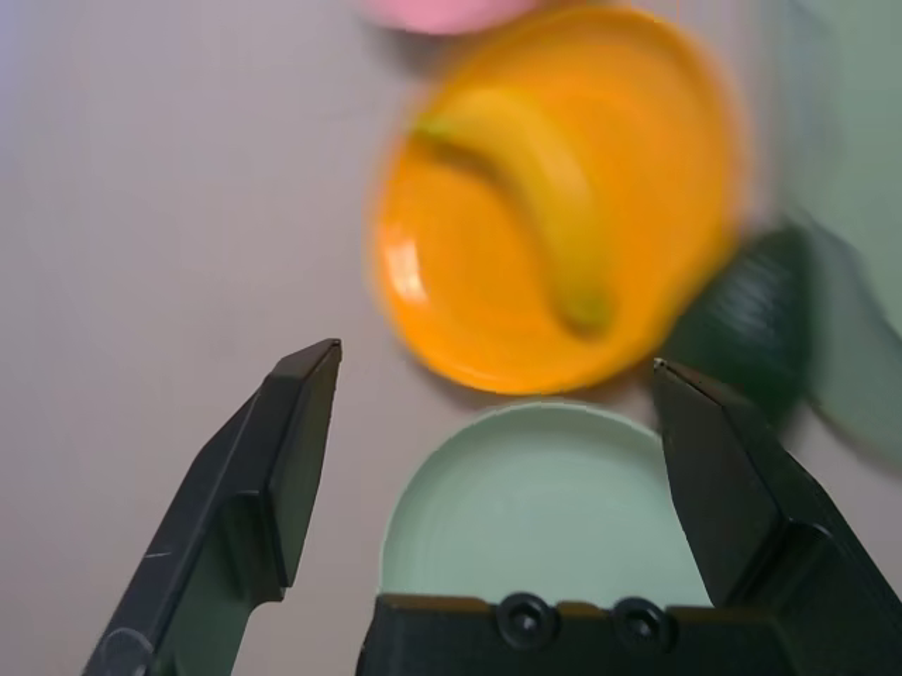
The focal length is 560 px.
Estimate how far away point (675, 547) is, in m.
0.227
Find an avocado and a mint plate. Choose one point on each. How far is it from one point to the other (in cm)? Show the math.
Avocado: pixel (747, 323), depth ≈ 22.1 cm
Mint plate: pixel (537, 493), depth ≈ 26.3 cm
Gap across the image ≈ 11.1 cm
Depth gap = 26.3 - 22.1 = 4.2 cm
Distance = √(gap across the image² + depth gap²) = √(11.1² + 4.2²) = 11.9 cm
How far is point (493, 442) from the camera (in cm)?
26.9
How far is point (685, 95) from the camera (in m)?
0.249
